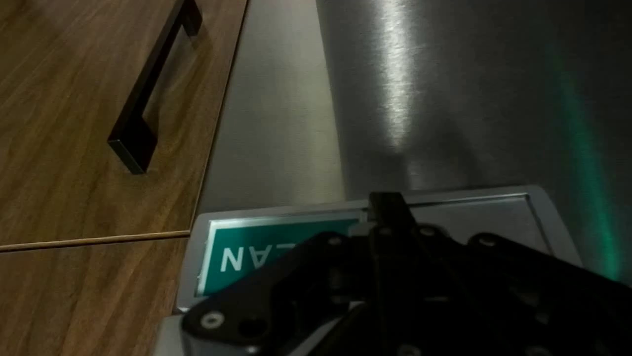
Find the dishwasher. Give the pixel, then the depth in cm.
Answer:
[469,99], 23.3 cm

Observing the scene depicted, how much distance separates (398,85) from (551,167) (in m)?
0.109

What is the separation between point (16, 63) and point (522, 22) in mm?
500

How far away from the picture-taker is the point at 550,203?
0.564 ft

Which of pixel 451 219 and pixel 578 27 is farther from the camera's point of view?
pixel 578 27

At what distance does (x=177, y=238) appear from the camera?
8.72 inches

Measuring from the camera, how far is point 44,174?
0.274 m

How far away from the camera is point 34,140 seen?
11.93 inches

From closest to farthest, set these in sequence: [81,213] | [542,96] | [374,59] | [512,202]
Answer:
[512,202], [542,96], [81,213], [374,59]

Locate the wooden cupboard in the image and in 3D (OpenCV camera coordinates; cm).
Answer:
(74, 148), at (-19.5, -2.5, 28.9)

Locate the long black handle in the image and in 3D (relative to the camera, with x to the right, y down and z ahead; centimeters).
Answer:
(150, 71), at (-13.2, -8.5, 28.6)

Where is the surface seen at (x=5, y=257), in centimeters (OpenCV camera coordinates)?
(-19.8, 5.0, 22.9)

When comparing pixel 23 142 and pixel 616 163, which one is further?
pixel 23 142

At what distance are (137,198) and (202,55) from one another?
17.2cm

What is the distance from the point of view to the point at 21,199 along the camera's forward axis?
0.855ft

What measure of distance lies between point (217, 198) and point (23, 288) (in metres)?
0.125

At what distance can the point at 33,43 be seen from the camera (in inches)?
16.55

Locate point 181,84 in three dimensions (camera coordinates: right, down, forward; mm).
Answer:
(-123, -85, 326)

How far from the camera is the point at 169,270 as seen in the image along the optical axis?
0.208 m

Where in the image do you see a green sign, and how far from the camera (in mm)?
(261,246), 182 mm

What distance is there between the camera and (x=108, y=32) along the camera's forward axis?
0.412m
